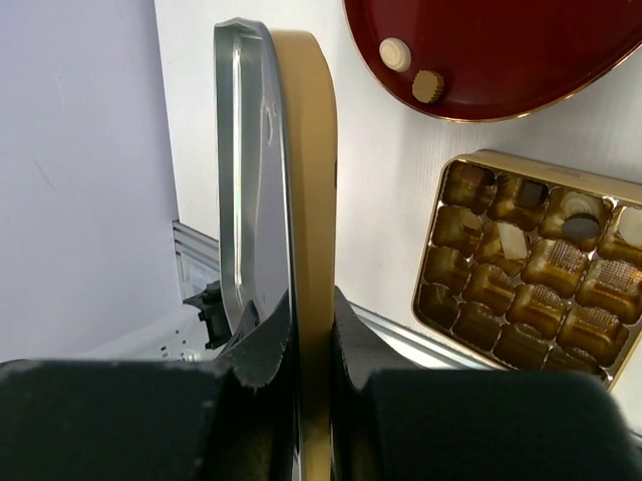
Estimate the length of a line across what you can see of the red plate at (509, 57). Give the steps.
Actual size: about 22.3 cm
Opposite edges: (365, 60), (621, 60)
Apparent size = 621 - 365 = 256 px
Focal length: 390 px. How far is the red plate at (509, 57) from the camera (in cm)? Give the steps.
Distance from the camera = focal length * actual size / apparent size = 390 * 22.3 / 256 = 34.0 cm
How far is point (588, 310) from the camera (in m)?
0.31
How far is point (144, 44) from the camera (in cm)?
72.4
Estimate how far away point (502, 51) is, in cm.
34.2
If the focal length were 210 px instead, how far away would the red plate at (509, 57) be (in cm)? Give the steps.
Distance from the camera = focal length * actual size / apparent size = 210 * 22.3 / 256 = 18.3 cm
